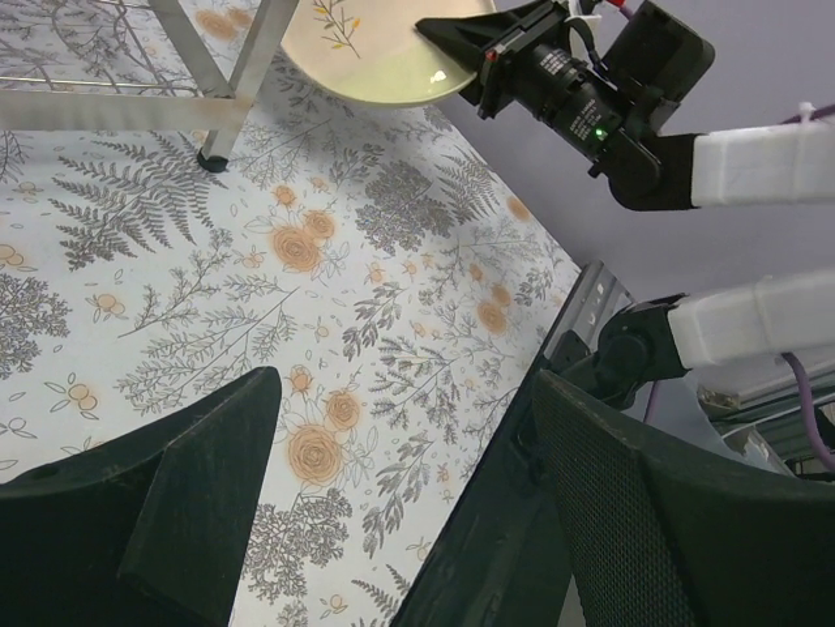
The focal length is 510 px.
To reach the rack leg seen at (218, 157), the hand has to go left.
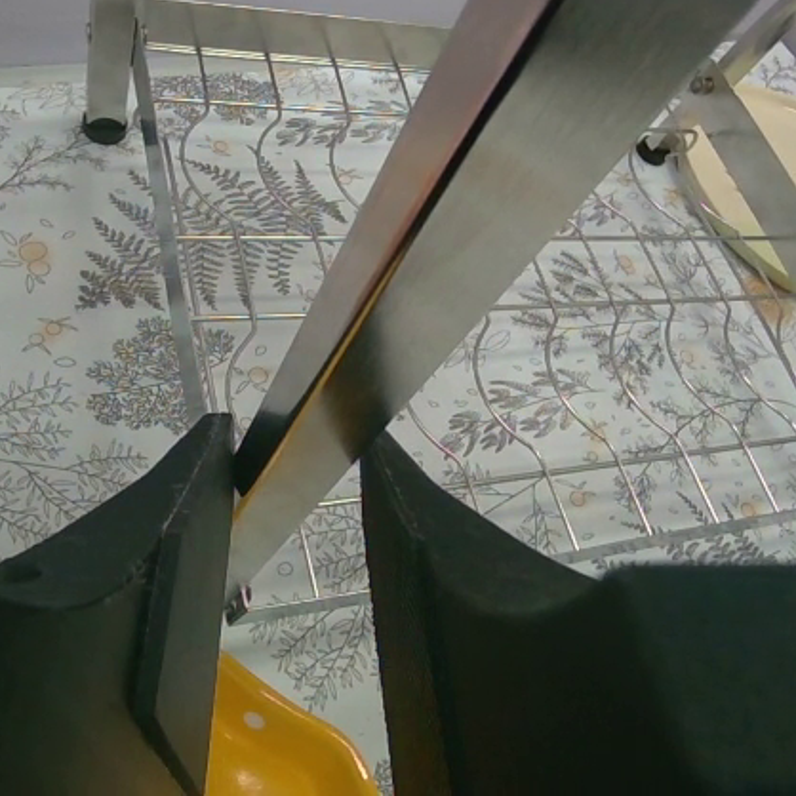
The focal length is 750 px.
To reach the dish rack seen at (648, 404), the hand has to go right.
